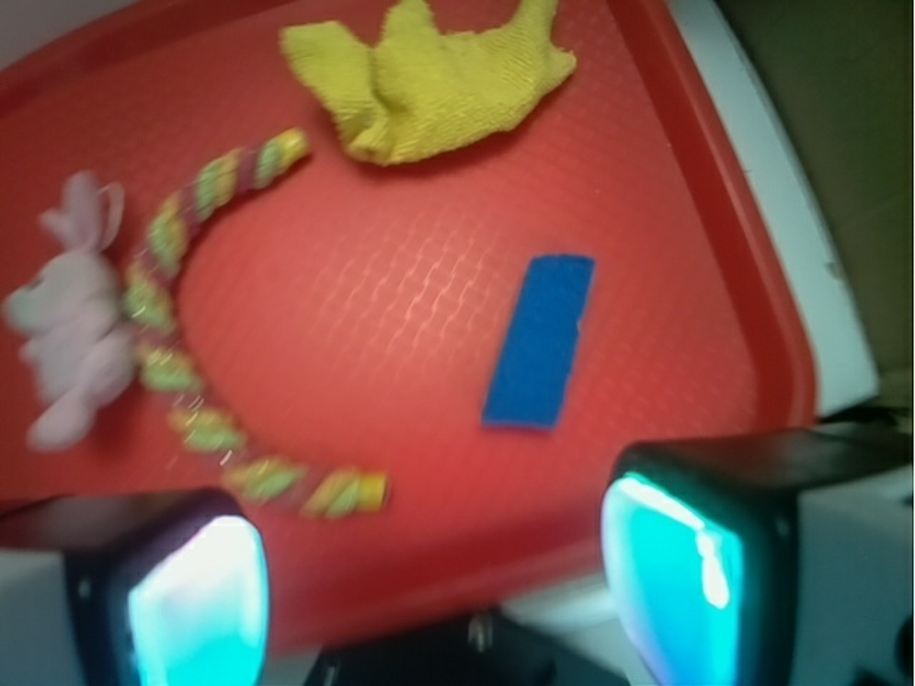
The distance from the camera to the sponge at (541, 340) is 180 millimetres.
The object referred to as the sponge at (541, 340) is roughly 70 millimetres long.
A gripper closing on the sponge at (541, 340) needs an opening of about 27 millimetres.
